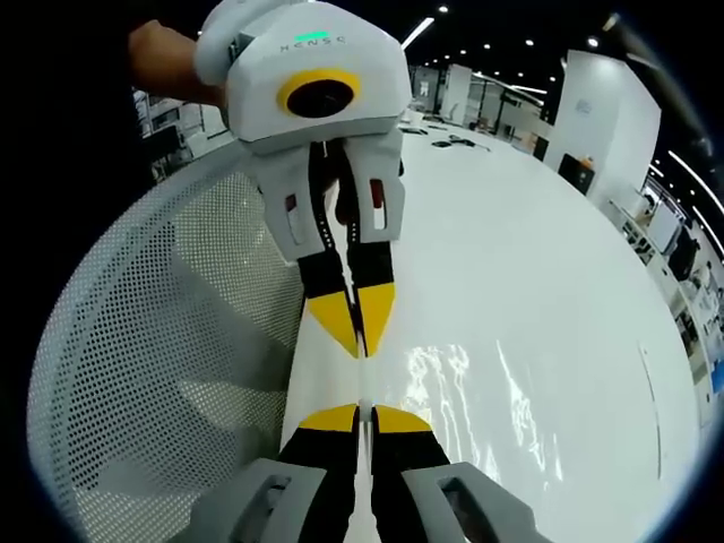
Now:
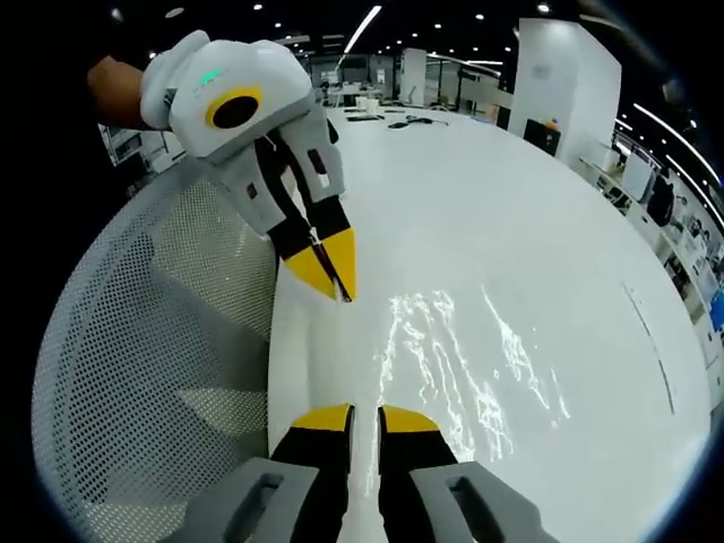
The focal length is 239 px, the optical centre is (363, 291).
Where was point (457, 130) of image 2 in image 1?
[497, 158]
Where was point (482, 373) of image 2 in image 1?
[486, 436]
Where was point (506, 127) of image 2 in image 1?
[542, 158]
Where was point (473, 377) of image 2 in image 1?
[477, 441]
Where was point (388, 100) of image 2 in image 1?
[429, 113]
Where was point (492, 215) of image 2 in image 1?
[523, 262]
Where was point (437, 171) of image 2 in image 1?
[473, 203]
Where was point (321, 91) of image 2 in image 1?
hidden
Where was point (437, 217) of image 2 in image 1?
[468, 258]
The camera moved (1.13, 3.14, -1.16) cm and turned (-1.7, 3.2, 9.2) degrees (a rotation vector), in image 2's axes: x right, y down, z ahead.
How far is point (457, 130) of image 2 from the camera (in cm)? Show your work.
Match in image 1: (497, 158)
Lens distortion: too large to triangulate
Depth: about 78.6 cm
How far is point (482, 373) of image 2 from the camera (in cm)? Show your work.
Match in image 1: (486, 436)
Lens distortion: too large to triangulate
Depth: about 17.9 cm
